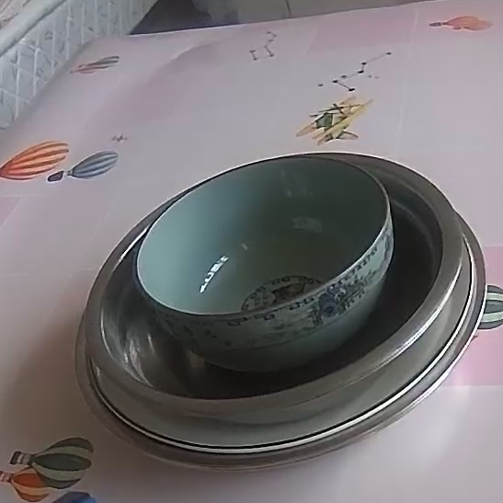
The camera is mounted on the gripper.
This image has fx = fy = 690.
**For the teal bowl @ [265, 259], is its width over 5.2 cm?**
yes

